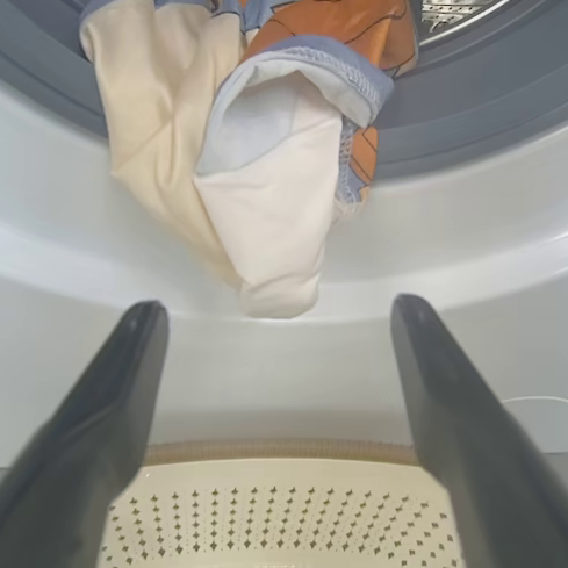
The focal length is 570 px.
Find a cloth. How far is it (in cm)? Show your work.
Pixel: (245, 33)
Opposite edges: (81, 22), (376, 144)
Size in the image = √((376 − 81)² + (144 − 22)²) = 319 px
Real size ≈ 11.8 cm
Distance from the camera = focal length × real size / size in the image = 570 × 11.8 / 319 = 21.1 cm
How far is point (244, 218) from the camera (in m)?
0.191
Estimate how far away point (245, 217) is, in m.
0.192
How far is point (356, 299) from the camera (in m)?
0.285
